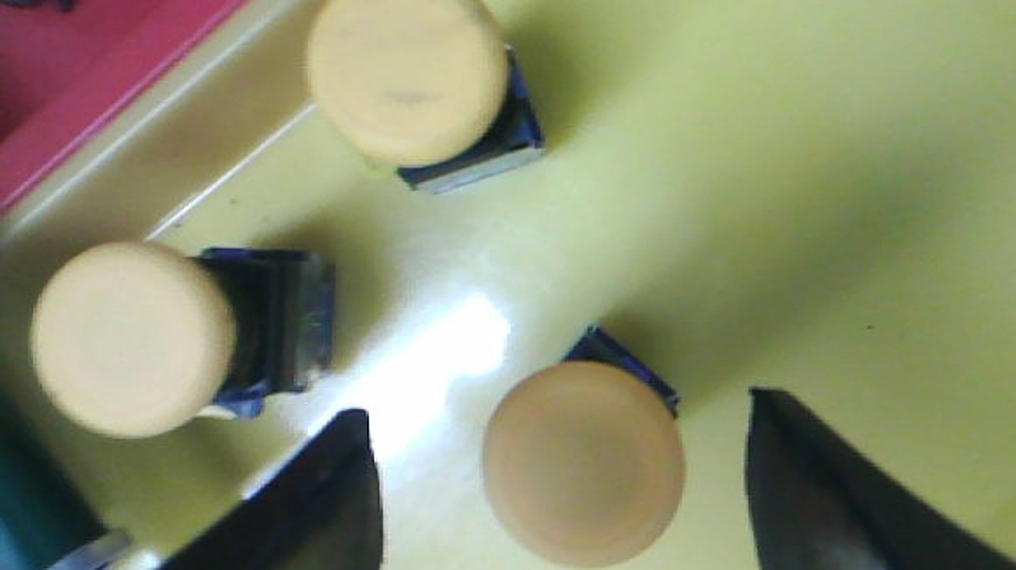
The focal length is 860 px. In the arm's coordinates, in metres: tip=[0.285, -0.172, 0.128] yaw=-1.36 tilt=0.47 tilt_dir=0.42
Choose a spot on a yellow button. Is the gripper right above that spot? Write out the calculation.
Yellow button: at (584, 451)
Where the gripper would land: (598, 428)
Offset right in the image ≈ -0.002 m
Offset up in the image ≈ -0.005 m
Image right, in the arm's axes = (cos(yaw), sin(yaw)) = (cos(-1.36), sin(-1.36)) = (0.209, -0.978)
Image up, in the arm's axes = (-sin(yaw), cos(yaw)) = (0.978, 0.209)
Move = offset right * image right + offset up * image up = -0.002 * (0.209, -0.978) + (-0.005) * (0.978, 0.209) = (-0.005, 0.001) m
Target = tip + move = (0.285, -0.172) + (-0.005, 0.001) = (0.280, -0.171) m
Distance to move = sqrt((-0.005)^2 + 0.001^2) = 0.005 m
Lined up (within 0.02 m)? 0.005 < 0.02, so yes
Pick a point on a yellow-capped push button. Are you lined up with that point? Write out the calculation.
Yellow-capped push button: at (133, 329)
Where the gripper would land: (598, 428)
Offset right in the image ≈ -0.087 m
Offset up in the image ≈ 0.020 m
Image right, in the arm's axes = (cos(yaw), sin(yaw)) = (cos(-1.36), sin(-1.36)) = (0.209, -0.978)
Image up, in the arm's axes = (-sin(yaw), cos(yaw)) = (0.978, 0.209)
Move = offset right * image right + offset up * image up = -0.087 * (0.209, -0.978) + 0.020 * (0.978, 0.209) = (0.001, 0.089) m
Target = tip + move = (0.285, -0.172) + (0.001, 0.089) = (0.286, -0.083) m
Distance to move = sqrt(0.001^2 + 0.089^2) = 0.089 m
Lined up (within 0.02 m)? 0.089 >= 0.02, so no
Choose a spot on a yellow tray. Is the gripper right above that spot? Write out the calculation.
Yellow tray: at (817, 58)
Where the gripper would land: (598, 428)
Offset right in the image ≈ 0.055 m
Offset up in the image ≈ 0.087 m
Image right, in the arm's axes = (cos(yaw), sin(yaw)) = (cos(-1.36), sin(-1.36)) = (0.209, -0.978)
Image up, in the arm's axes = (-sin(yaw), cos(yaw)) = (0.978, 0.209)
Move = offset right * image right + offset up * image up = 0.055 * (0.209, -0.978) + 0.087 * (0.978, 0.209) = (0.097, -0.036) m
Target = tip + move = (0.285, -0.172) + (0.097, -0.036) = (0.382, -0.208) m
Distance to move = sqrt(0.097^2 + (-0.036)^2) = 0.103 m
Lined up (within 0.02 m)? 0.103 >= 0.02, so no
